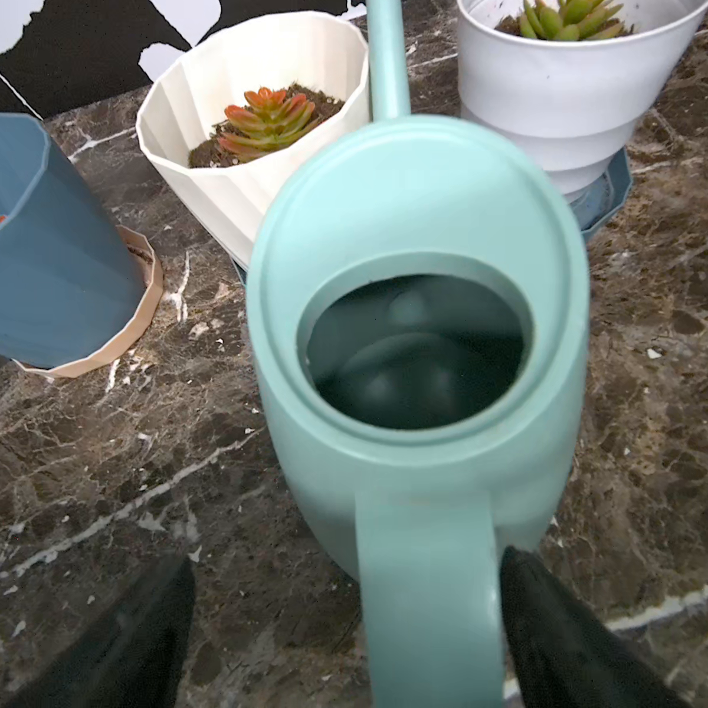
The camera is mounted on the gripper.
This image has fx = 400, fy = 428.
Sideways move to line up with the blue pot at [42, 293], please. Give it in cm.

About 18.0 centimeters to the left, I think.

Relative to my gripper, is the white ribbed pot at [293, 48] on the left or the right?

It's left for the white ribbed pot at [293, 48].

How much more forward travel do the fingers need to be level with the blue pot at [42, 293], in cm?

About 16.2 centimeters along the axis.

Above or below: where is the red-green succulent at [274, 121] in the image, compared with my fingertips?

The red-green succulent at [274, 121] appears above the fingertips in the image.

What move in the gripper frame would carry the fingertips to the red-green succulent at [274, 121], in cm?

You'd move 4.3 centimeters to the left, 9.2 centimeters up and 21.2 centimeters forward.

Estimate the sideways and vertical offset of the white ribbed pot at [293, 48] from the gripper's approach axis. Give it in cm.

The alignment correction needed for the white ribbed pot at [293, 48] in the gripper's frame is 3.3 centimeters to the left and 13.3 centimeters up.

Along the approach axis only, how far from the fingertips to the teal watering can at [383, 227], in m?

Approx. 0.049 meters.

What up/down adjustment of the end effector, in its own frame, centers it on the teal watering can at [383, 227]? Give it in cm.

In the tool frame, the vertical correction needed to align with the teal watering can at [383, 227] is 6.5 centimeters up.

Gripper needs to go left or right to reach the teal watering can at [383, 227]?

It's right for the teal watering can at [383, 227].

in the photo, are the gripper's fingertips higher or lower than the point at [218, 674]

The gripper's fingertips are higher in the photo.

